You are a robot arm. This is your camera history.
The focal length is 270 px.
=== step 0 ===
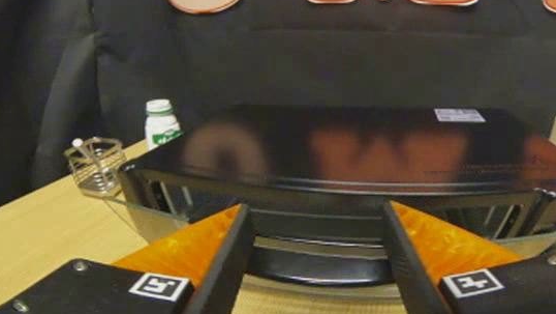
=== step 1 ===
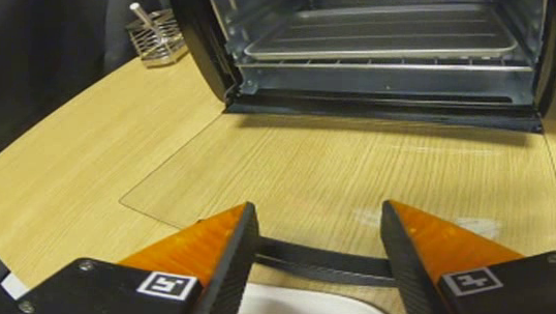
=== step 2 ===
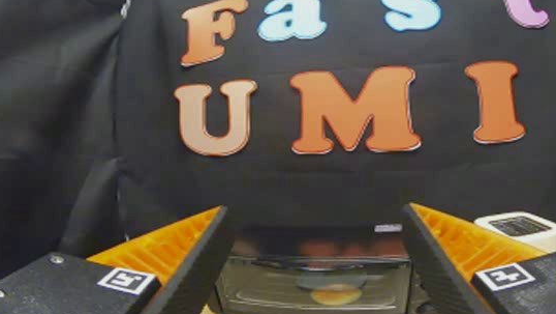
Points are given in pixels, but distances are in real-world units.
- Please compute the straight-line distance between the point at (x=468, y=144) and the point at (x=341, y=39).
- 0.502 meters
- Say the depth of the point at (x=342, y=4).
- 0.738 meters
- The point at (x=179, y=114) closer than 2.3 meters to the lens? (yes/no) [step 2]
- Yes
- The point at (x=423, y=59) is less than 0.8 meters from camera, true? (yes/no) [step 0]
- Yes
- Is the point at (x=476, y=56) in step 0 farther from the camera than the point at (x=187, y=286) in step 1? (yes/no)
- Yes
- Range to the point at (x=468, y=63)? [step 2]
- 0.612 meters
